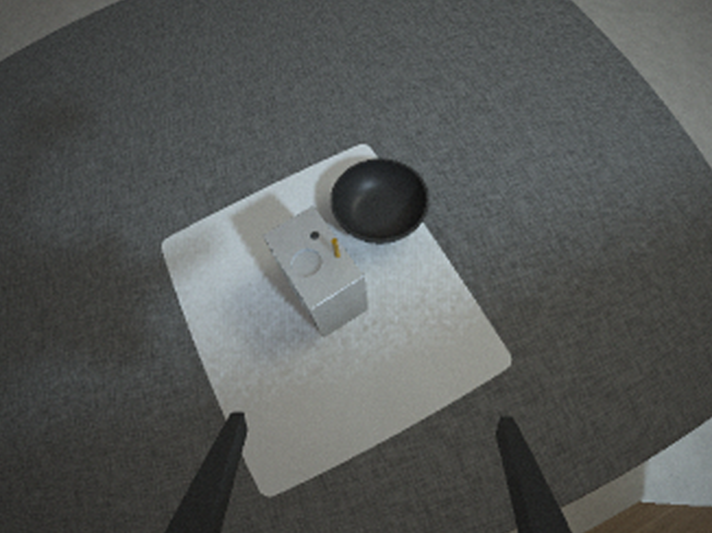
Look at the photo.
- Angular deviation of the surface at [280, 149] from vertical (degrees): 90
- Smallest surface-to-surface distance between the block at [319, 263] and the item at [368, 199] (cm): 2
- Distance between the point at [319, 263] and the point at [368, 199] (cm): 13
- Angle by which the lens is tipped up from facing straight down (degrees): 24
